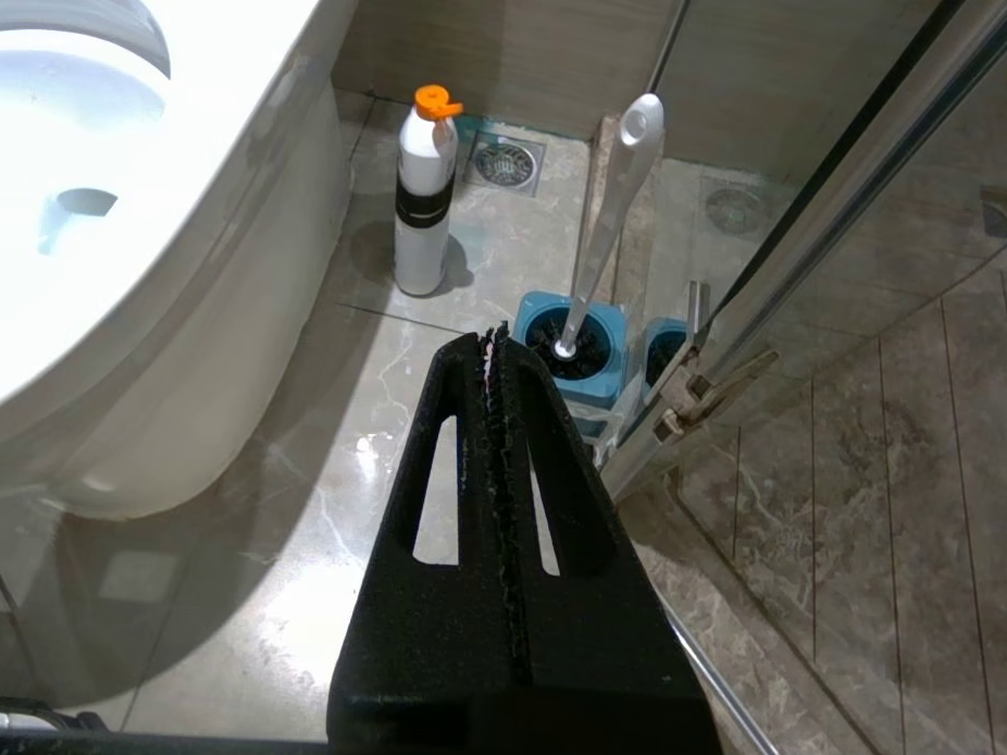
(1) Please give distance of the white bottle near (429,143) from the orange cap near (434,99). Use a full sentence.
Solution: In the real scene, the white bottle near (429,143) and the orange cap near (434,99) are separated by 4 cm, point to point.
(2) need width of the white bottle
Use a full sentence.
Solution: The width across the white bottle works out to 6 cm.
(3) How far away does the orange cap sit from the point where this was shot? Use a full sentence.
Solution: The distance from the camera to the orange cap is 65 cm.
